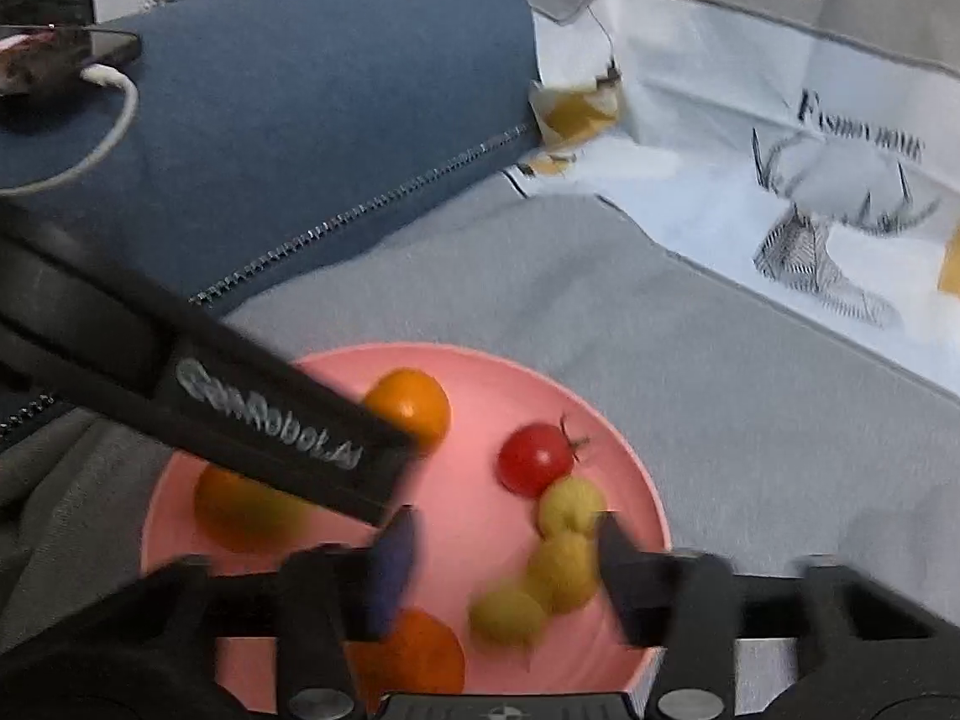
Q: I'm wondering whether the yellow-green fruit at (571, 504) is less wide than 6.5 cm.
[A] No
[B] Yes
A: [B] Yes
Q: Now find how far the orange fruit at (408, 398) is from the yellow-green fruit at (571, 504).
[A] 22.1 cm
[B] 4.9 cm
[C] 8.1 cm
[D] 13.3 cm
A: [C] 8.1 cm
